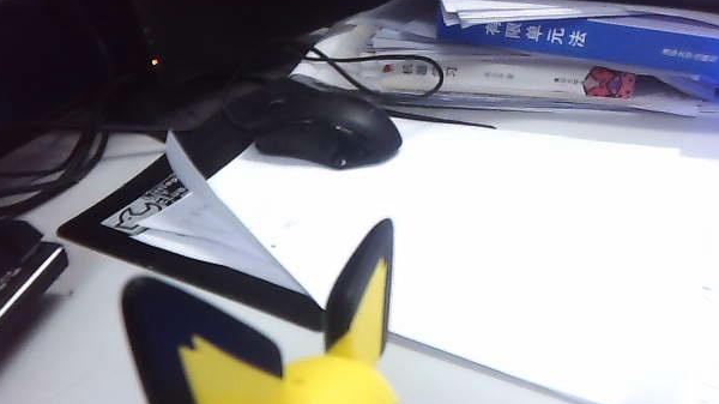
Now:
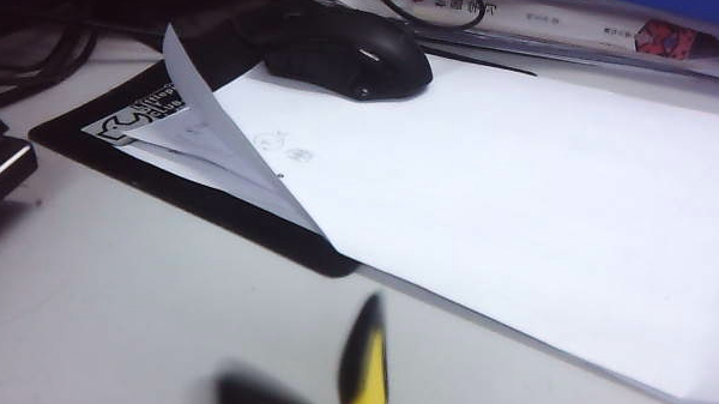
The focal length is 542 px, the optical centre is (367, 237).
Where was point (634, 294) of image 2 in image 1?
[576, 321]
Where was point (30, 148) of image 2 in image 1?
[62, 248]
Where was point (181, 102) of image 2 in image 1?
[185, 189]
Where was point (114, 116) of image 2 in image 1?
[128, 208]
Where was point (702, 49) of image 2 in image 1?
[645, 87]
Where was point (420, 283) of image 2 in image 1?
[393, 329]
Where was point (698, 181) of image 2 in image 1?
[637, 212]
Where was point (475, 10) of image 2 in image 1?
[437, 75]
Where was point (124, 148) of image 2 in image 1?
[138, 236]
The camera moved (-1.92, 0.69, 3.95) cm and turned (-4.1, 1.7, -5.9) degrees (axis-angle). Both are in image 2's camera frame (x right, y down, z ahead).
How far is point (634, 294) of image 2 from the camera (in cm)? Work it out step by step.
Match in image 1: (576, 321)
Lens distortion: small
Corrected for the turn = (576, 321) rotated by (4.1, -1.7, 5.9) degrees = (548, 301)
Disparity in x = 548 − 634 = -86 px
Pixels from centre = 548 − 367 = 181 px
Depth = (focal length × move right − pixels from centre × move ahead) / disparity = (542 × (-1.92) − 181 × 3.95) / (-86) = (-1040.64 − 714.95) / (-86) = -1755.59 / (-86) = 20.4 cm
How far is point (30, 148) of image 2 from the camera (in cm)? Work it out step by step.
Match in image 1: (62, 248)
Lens distortion: small
Corrected for the turn = (62, 248) rotated by (4.1, -1.7, 5.9) degrees = (42, 176)
Disparity in y = 176 − 148 = 28 px
Pixels from centre = 176 − 237 = -61 px
Depth = (focal length × move down − pixels from centre × move ahead) / disparity = (542 × 0.69 − (-61) × 3.95) / 28 = (373.98 − (-240.95)) / 28 = 614.93 / 28 = 22.0 cm
